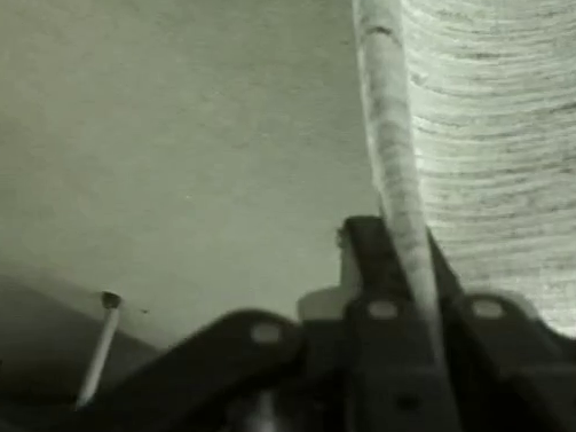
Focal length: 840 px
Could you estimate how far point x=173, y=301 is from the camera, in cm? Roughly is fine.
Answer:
321
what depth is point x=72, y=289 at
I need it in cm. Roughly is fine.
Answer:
330
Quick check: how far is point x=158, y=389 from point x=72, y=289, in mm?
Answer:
3307
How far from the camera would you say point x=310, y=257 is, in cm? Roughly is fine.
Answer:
270
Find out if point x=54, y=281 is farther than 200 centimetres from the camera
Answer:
yep
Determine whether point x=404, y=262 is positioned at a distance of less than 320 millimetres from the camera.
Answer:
yep
